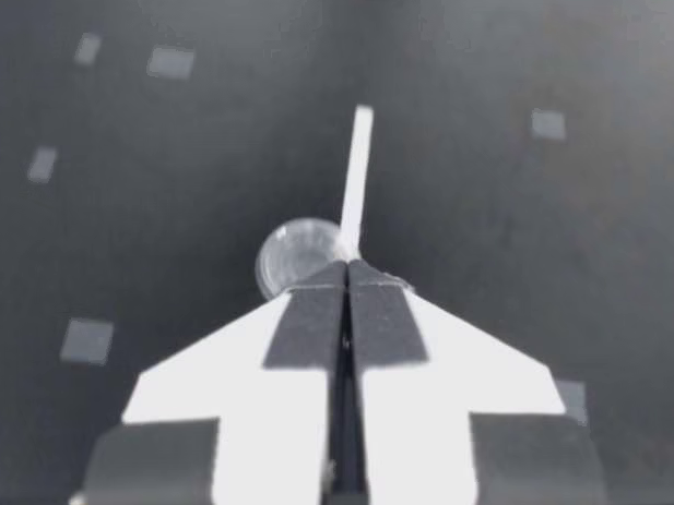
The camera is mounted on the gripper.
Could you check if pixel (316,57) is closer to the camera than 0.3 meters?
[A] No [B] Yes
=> A
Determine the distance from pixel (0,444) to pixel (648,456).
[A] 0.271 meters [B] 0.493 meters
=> A
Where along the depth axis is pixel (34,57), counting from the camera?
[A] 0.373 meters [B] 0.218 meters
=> A
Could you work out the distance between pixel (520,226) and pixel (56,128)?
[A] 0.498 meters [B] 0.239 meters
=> B
